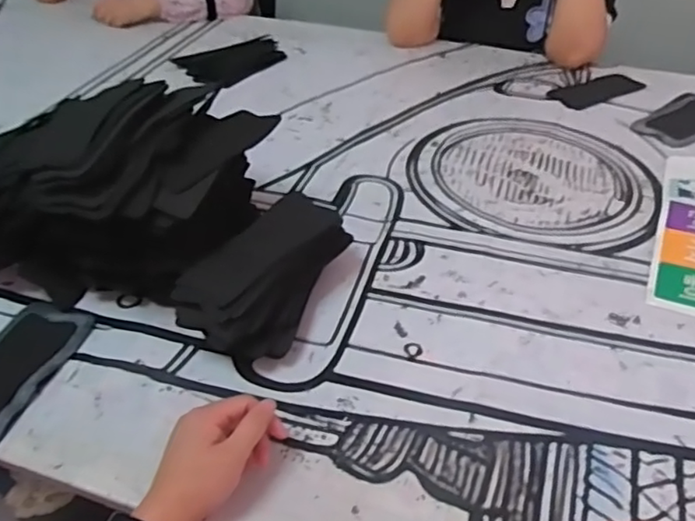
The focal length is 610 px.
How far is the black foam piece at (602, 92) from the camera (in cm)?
117.5
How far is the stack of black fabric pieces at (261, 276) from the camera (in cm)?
68.8
